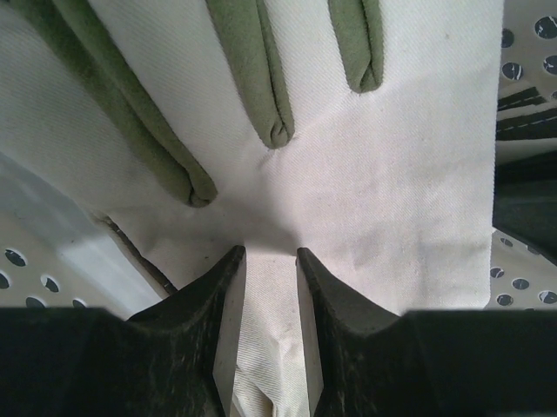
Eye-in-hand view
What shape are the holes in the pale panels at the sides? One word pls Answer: Round
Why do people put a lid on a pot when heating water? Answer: It traps heat and steam so the water boils sooner.
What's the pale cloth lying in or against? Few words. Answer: Light-coloured panels with holes
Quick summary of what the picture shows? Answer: Two dark gripper fingers are over pale fabric with folded olive-green strips at the top, with perforated panels visible at the sides.
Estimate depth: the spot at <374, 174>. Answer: 4.9 inches.
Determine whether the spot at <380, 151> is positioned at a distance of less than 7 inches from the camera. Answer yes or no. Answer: Yes.
